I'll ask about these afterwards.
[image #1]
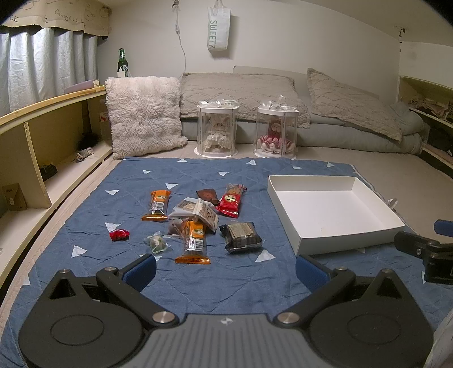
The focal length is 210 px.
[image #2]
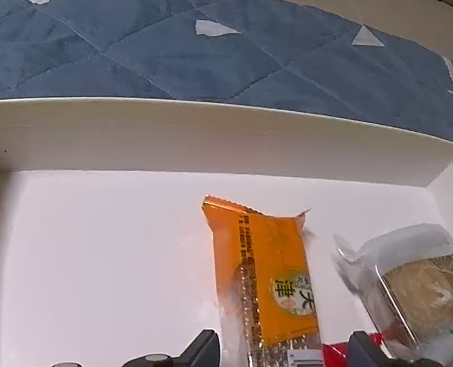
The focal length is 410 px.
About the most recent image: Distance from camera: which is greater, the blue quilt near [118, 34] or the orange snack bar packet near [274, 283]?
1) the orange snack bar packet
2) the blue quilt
2
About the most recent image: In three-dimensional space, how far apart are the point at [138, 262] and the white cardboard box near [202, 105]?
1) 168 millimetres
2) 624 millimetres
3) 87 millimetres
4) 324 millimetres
3
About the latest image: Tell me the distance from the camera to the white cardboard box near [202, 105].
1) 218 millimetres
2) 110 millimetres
1
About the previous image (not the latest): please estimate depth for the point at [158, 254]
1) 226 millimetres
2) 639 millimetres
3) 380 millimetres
3
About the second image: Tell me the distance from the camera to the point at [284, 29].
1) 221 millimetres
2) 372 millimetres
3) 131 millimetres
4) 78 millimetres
2
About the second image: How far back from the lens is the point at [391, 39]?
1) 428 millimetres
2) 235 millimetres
1
